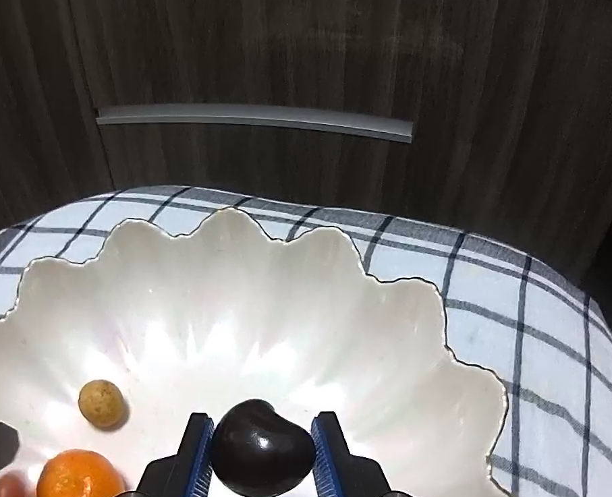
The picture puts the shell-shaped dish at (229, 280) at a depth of 24.4cm.
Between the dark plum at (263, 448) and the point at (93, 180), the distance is 87.7cm.
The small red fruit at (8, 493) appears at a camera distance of 14.3cm.
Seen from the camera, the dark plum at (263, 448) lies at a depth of 9.8cm.
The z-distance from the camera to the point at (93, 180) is 82.2cm.
